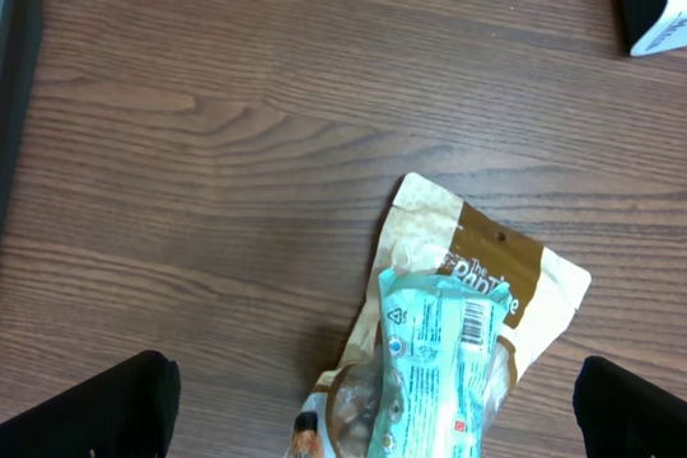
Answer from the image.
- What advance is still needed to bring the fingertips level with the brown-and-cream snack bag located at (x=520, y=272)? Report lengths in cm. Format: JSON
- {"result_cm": 16.0}
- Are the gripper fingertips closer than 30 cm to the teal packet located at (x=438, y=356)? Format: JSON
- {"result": true}
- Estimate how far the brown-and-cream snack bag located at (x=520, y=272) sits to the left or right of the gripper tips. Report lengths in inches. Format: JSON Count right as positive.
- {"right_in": 3.9}
